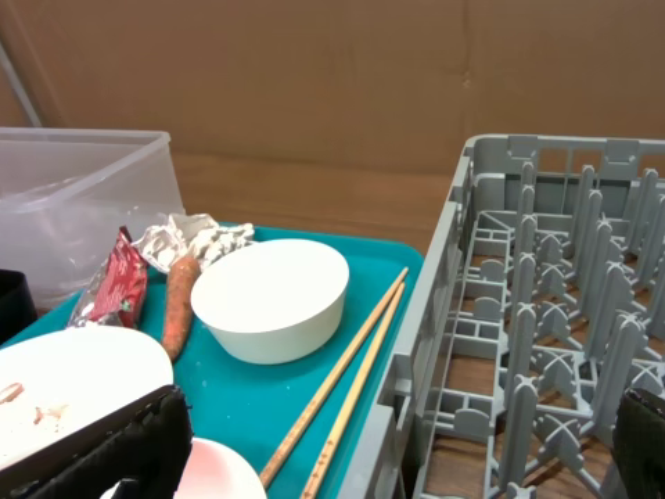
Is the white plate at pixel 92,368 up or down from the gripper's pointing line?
In the tool frame, pointing straight at the white plate at pixel 92,368 requires the gripper to move down.

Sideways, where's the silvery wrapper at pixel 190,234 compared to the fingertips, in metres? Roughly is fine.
For the silvery wrapper at pixel 190,234: 0.21 metres left.

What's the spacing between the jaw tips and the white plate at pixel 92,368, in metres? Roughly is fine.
0.33 metres.

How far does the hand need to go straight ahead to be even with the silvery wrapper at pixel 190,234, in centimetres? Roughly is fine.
34 centimetres more.

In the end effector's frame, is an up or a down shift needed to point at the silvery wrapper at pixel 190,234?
For pointing at the silvery wrapper at pixel 190,234, the required vertical shift in the gripper's own frame is down.

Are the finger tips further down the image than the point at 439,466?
No.

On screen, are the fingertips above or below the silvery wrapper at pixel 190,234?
In the image, the fingertips are below the silvery wrapper at pixel 190,234.

